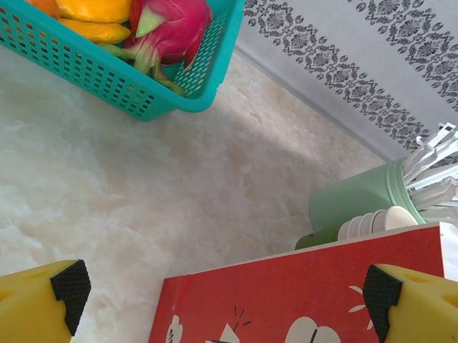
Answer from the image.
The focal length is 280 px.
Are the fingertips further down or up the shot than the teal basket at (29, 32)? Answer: down
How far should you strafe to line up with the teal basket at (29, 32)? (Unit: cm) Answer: left 18 cm
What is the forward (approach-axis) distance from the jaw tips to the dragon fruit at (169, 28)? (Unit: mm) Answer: about 295 mm
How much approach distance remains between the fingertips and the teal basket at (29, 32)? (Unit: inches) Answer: about 8 in
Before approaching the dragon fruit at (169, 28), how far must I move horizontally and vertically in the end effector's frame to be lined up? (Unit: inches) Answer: left 3 in / up 3 in
